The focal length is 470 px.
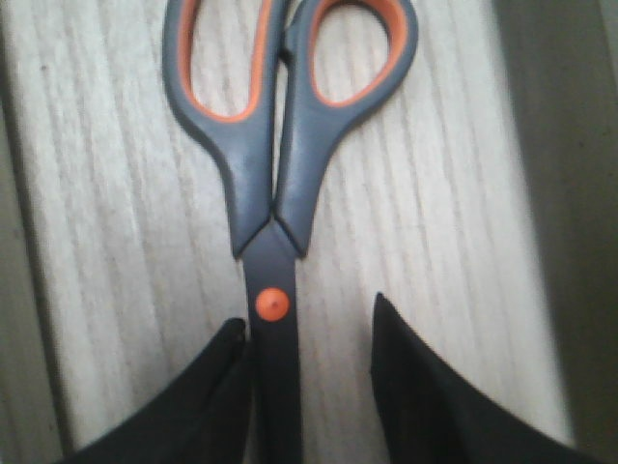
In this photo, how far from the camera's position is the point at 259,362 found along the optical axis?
13.8 centimetres

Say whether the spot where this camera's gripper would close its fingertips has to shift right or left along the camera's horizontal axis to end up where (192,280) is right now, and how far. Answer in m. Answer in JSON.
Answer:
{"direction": "left", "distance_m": 0.037}

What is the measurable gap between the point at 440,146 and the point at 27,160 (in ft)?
0.429

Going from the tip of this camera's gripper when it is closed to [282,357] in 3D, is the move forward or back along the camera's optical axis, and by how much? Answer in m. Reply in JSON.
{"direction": "forward", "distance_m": 0.025}

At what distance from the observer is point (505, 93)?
0.178 m

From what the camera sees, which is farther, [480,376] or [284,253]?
[480,376]

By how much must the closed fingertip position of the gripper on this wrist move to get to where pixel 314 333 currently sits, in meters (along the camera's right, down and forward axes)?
(0.000, 0.004, 0.036)

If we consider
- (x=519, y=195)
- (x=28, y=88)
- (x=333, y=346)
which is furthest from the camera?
(x=519, y=195)

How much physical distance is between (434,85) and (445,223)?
50 mm

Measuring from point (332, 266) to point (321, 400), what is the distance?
42 millimetres

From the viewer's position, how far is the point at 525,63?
181 millimetres

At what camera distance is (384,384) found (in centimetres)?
10.4

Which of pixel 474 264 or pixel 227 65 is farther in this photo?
pixel 474 264

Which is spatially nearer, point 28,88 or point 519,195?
point 28,88

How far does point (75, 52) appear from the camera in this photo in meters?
0.138

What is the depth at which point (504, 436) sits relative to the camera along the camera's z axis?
0.066 meters

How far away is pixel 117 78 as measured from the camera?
5.55 inches

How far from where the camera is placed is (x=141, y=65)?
143 mm

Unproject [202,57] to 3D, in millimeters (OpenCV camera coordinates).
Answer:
(-32, -50, 145)

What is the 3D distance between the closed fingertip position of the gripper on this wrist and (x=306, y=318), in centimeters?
3.5

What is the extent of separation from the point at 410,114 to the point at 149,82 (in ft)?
0.287

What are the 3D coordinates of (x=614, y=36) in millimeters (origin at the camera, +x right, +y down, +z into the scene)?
(117, -70, 182)

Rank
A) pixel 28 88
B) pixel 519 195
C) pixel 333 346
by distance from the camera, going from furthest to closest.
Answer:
pixel 519 195 > pixel 333 346 > pixel 28 88

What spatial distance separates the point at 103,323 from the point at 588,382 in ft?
0.555

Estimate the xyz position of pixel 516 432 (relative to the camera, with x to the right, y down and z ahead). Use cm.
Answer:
(2.9, 2.9, 6.7)

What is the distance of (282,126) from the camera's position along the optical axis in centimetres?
15.0
